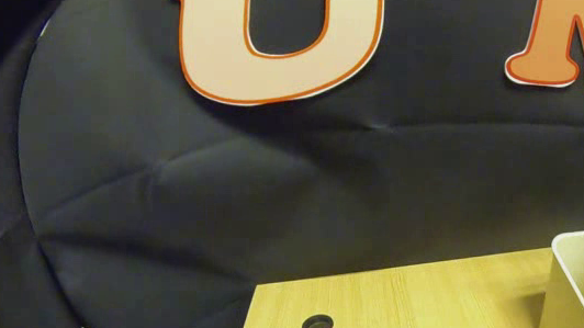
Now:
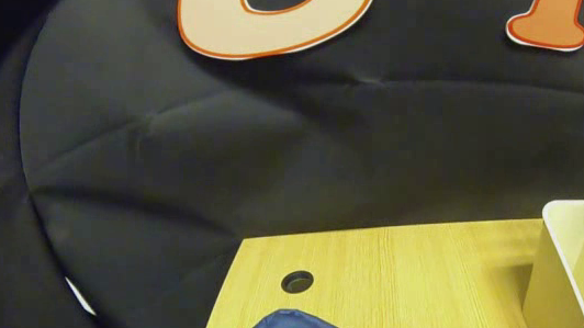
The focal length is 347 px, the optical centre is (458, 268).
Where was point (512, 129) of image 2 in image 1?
[513, 166]
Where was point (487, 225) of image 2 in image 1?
[496, 259]
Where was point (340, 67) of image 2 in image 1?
[350, 113]
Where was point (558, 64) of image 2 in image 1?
[553, 100]
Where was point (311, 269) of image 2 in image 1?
[329, 312]
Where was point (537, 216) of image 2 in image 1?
[543, 247]
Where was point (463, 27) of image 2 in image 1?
[464, 71]
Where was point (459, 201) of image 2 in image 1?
[467, 237]
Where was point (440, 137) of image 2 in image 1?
[447, 178]
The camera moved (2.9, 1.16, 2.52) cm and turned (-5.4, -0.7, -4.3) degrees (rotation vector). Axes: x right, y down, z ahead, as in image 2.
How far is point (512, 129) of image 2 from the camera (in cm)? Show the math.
Same point in image 1: (513, 166)
Lens distortion: too large to triangulate
Depth by eye ≈ 48.7 cm
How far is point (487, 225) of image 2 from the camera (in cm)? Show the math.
Same point in image 1: (496, 259)
Lens distortion: too large to triangulate
Depth by eye ≈ 65.9 cm
